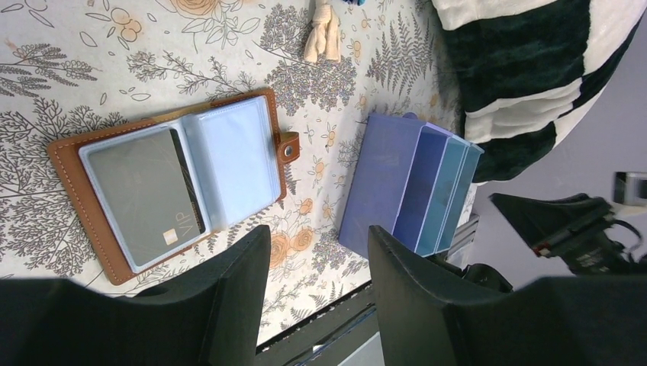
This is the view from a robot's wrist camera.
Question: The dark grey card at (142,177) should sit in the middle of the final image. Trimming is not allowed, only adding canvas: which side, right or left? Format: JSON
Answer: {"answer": "left"}

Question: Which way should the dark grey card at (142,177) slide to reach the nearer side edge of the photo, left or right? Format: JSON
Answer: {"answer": "left"}

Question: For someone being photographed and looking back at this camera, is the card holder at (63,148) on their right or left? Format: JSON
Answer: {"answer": "right"}

